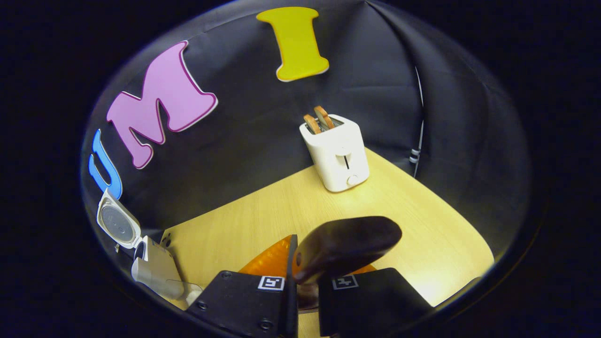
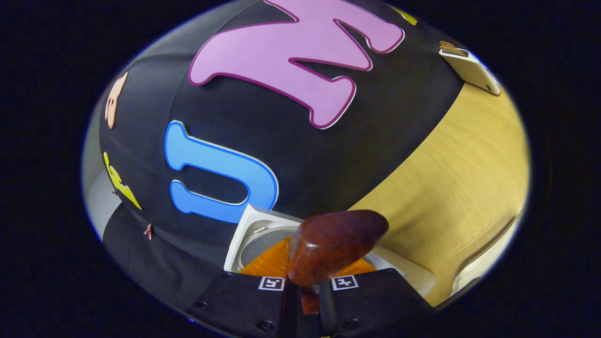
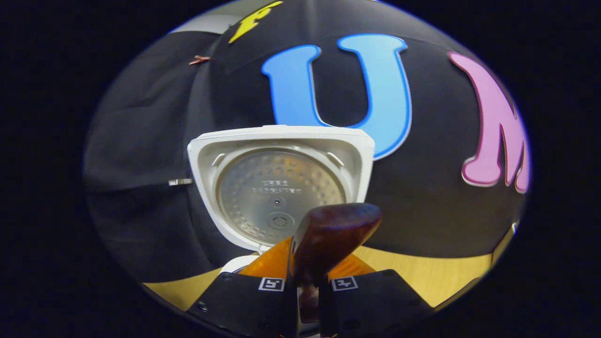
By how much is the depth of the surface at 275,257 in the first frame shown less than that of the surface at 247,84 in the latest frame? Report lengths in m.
0.176 metres
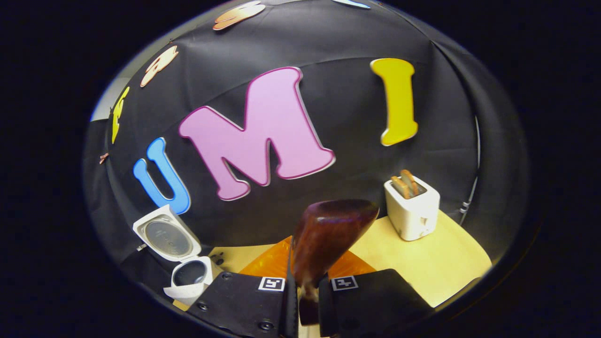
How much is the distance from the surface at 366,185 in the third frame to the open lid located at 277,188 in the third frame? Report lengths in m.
0.105 metres
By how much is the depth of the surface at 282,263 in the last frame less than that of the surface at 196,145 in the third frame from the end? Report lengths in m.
0.147 metres
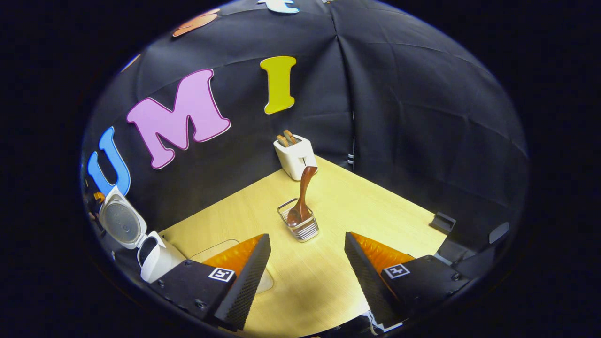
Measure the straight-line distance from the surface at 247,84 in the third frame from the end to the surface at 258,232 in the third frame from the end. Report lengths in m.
0.342 metres
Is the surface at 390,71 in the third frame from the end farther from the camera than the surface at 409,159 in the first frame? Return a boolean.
false
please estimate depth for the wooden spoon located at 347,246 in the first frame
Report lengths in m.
0.052 metres
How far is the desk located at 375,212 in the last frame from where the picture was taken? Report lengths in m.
0.407 metres
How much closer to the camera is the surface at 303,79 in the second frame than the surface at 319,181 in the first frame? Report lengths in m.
0.262 metres
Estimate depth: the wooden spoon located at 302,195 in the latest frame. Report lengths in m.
0.347 metres
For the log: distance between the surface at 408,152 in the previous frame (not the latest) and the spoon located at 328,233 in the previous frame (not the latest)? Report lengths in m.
0.491 metres
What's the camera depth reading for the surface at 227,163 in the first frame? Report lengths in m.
0.415 metres
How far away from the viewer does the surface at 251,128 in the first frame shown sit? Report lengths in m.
0.379 metres
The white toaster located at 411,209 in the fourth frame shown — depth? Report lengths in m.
0.308 metres
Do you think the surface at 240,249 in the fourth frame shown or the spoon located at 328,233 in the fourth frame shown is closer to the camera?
the spoon located at 328,233 in the fourth frame shown
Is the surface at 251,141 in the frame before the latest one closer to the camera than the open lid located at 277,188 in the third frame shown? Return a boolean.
false
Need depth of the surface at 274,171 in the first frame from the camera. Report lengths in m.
0.500 metres
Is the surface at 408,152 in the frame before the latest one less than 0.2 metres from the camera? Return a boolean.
false
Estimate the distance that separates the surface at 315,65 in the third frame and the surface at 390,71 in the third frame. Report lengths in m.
0.139 metres
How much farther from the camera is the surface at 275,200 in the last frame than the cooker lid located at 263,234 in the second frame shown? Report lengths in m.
0.341 metres
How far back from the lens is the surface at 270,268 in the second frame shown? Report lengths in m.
0.081 metres
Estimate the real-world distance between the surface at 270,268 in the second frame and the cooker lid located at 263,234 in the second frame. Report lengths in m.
0.181 metres
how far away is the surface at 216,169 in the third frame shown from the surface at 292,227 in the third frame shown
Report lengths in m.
0.137 metres
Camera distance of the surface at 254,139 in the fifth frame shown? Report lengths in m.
0.625 metres
